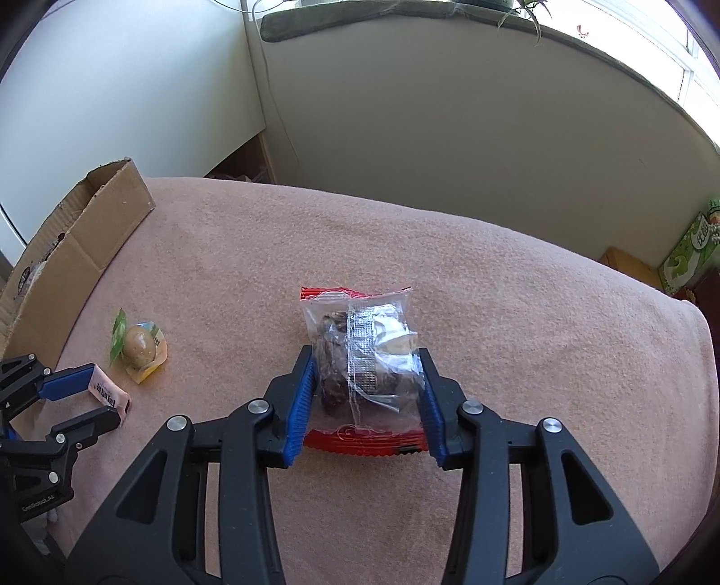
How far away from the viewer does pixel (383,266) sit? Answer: Looks like 6.5 inches.
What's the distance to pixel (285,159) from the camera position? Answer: It's about 26.7 inches away.
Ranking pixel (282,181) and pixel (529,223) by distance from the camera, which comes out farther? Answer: Pixel (282,181) is farther.
